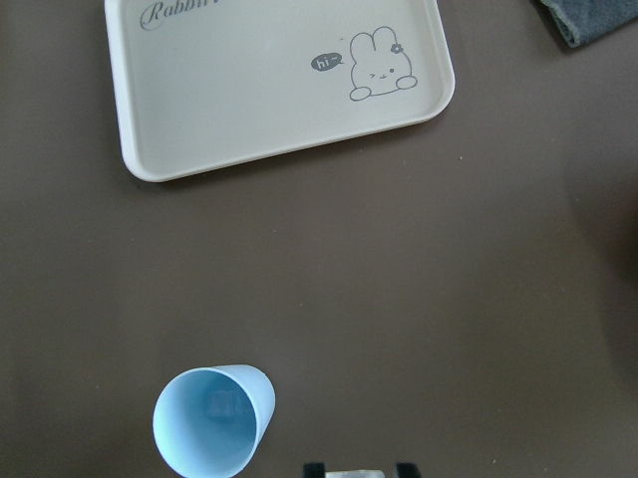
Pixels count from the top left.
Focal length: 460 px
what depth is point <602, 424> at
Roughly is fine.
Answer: around 35 centimetres
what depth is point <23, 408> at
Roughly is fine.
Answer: around 43 centimetres
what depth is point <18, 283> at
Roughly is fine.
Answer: around 45 centimetres
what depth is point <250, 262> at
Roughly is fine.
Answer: around 41 centimetres
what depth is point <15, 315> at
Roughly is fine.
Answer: around 44 centimetres
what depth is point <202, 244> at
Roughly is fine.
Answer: around 42 centimetres
